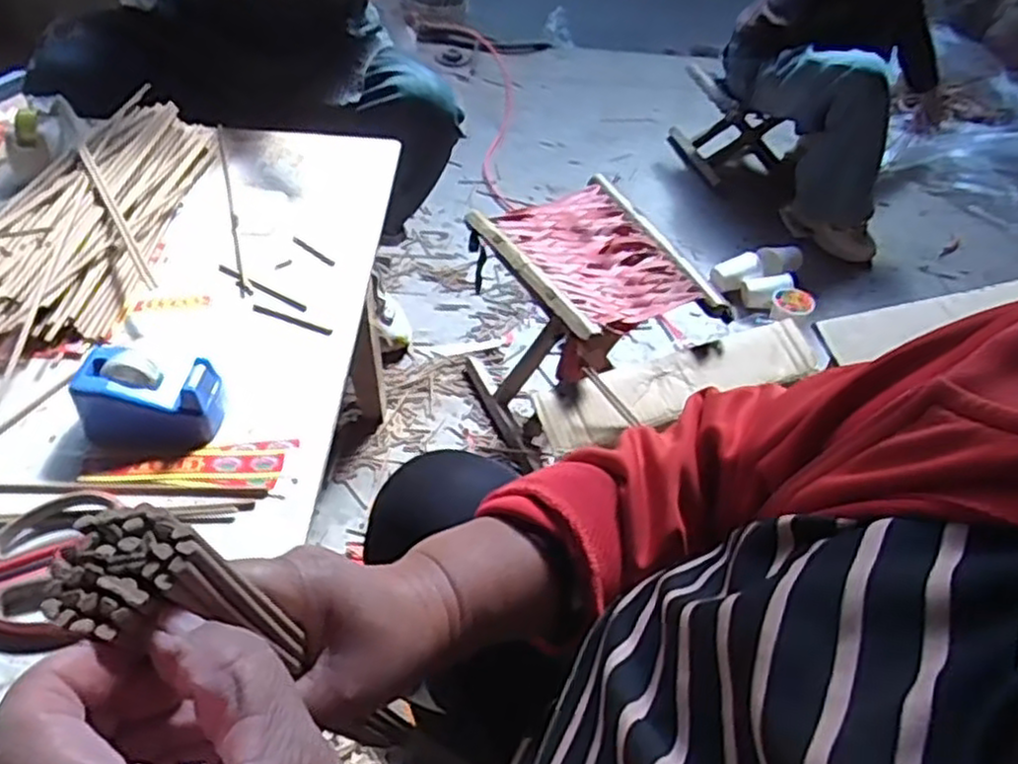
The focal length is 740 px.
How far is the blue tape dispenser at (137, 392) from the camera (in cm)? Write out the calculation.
Edge pixels: (68, 389), (225, 404)
Actual size ≈ 12.2 cm
Apparent size = √((225 − 68)² + (404 − 389)²) = 158 px
Distance from the camera = focal length × actual size / apparent size = 740 × 12.2 / 158 = 57.1 cm
